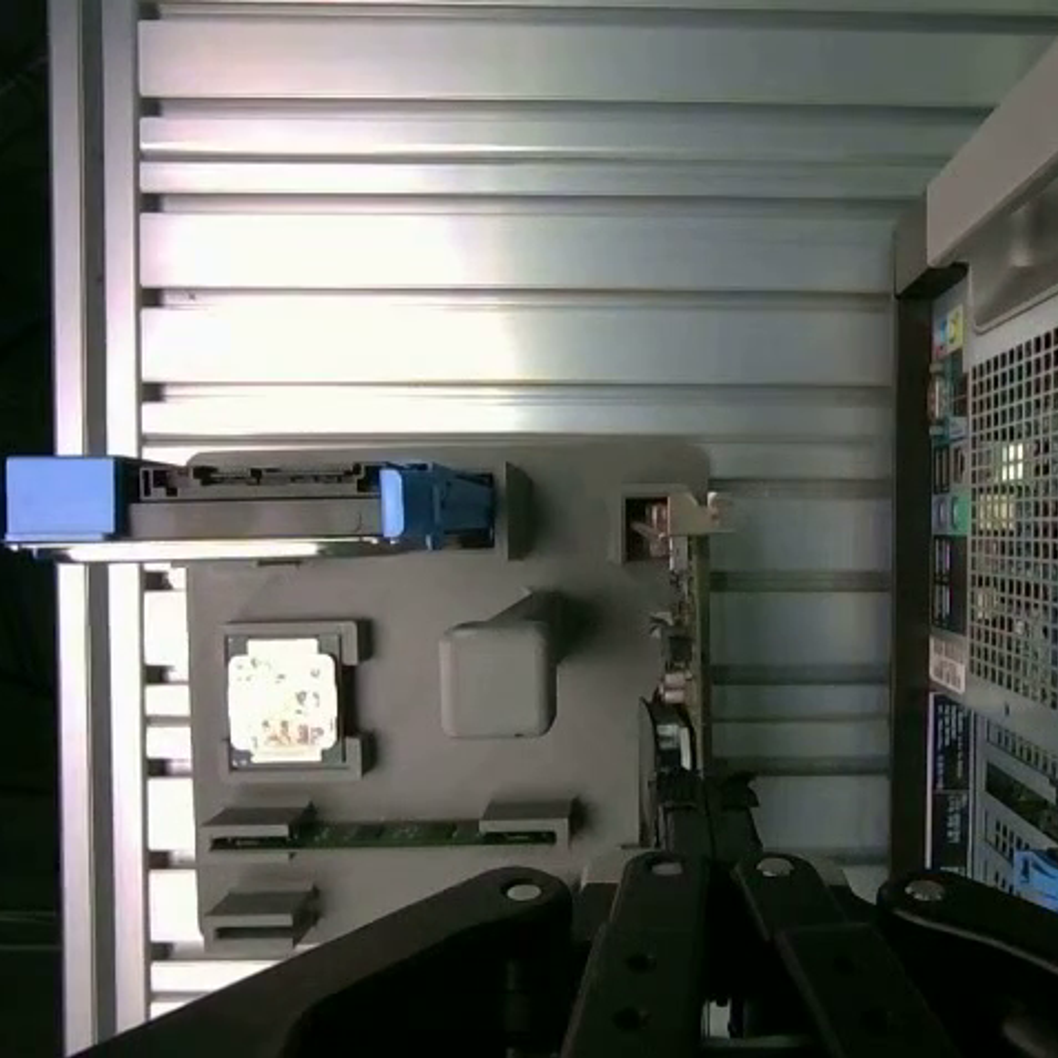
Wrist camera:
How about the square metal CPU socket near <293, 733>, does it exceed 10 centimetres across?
nope

